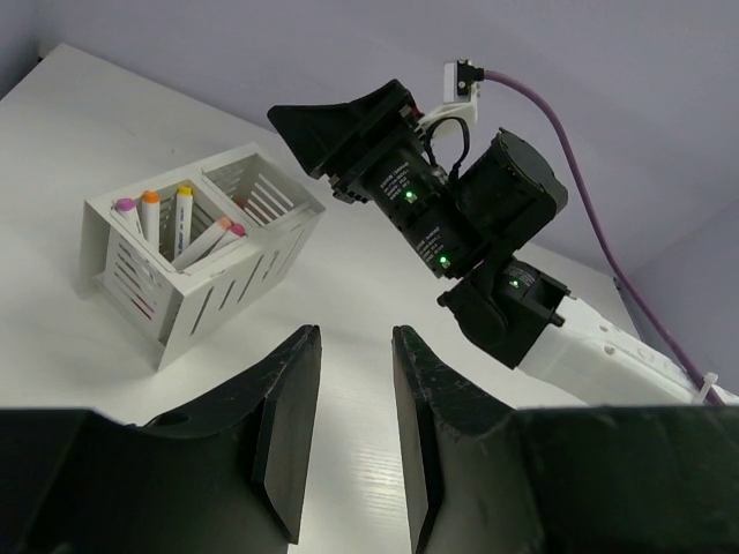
end effector tip to the white pen near (x=183, y=207) distance:
310 mm.
